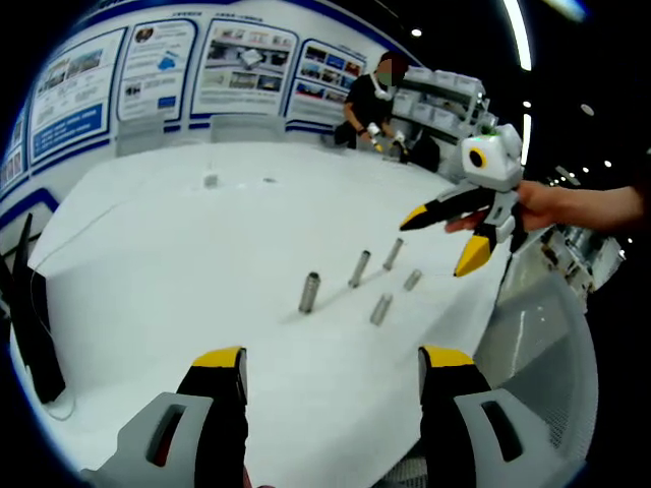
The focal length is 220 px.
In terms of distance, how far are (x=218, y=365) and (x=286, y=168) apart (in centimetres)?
69.6

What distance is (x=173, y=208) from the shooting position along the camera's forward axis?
346 millimetres

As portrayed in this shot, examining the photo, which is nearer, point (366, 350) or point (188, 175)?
point (366, 350)

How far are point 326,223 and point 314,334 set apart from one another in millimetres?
253

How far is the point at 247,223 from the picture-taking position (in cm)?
36.7

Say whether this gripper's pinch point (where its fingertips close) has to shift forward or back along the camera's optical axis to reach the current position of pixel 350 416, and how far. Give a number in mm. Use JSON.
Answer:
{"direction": "forward", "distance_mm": 40}

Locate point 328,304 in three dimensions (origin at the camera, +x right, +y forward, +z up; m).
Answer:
(-0.001, 0.264, -0.069)

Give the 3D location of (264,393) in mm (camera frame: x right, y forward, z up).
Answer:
(-58, 157, -130)

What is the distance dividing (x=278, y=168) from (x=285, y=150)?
32.4cm

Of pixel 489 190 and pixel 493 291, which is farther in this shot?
pixel 493 291

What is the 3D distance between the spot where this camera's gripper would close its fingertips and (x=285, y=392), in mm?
97

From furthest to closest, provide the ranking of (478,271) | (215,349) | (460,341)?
(478,271), (460,341), (215,349)

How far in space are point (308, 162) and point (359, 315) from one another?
708mm

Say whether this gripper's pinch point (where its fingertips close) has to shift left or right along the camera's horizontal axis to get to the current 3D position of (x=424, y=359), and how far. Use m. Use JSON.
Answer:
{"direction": "right", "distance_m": 0.045}

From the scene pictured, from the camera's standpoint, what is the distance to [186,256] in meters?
0.262

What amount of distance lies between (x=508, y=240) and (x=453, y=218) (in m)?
0.839

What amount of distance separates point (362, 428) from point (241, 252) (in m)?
0.275

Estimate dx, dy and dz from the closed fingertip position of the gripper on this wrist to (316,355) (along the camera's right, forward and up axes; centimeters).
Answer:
(-1.6, 8.8, -5.1)

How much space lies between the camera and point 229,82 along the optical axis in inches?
55.42

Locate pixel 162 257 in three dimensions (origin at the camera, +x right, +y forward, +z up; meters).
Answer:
(-0.242, 0.245, -0.012)

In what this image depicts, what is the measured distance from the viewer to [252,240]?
331mm

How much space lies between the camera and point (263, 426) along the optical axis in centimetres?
13.1

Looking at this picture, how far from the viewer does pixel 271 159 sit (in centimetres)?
74.7

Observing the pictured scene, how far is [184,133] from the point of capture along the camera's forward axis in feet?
4.815

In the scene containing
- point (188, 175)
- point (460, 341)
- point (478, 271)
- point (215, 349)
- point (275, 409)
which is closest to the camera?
point (275, 409)

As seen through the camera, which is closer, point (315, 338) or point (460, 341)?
point (315, 338)

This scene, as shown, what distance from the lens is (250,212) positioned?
15.57 inches
